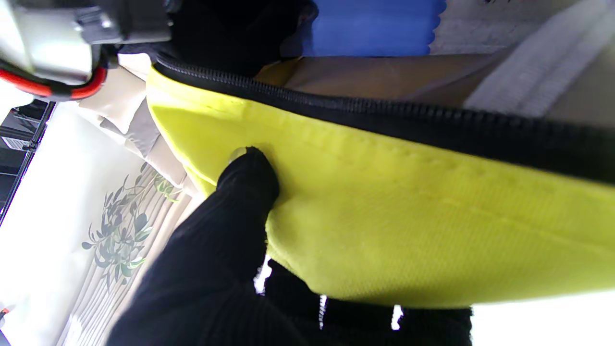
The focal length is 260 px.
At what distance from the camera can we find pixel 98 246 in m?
0.735

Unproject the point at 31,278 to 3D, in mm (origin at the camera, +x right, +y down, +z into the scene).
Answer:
(-798, 307, 782)

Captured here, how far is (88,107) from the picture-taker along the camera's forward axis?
83.0 cm

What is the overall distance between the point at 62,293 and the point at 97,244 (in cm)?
18.1

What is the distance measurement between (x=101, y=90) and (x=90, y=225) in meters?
0.421

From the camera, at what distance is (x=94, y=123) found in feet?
2.692

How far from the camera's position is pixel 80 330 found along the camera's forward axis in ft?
2.288

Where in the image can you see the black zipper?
(432,120)

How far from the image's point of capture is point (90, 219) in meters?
0.762

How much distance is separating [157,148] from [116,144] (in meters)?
0.144

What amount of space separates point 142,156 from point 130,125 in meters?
0.128

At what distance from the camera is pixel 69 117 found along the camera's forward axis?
835 mm

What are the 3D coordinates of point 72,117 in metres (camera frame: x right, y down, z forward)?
(-0.710, -0.193, 0.834)

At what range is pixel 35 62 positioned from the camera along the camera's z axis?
96mm

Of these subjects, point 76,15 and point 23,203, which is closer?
point 76,15

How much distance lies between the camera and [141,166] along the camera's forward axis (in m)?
0.748

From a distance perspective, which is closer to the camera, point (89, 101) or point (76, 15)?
point (76, 15)
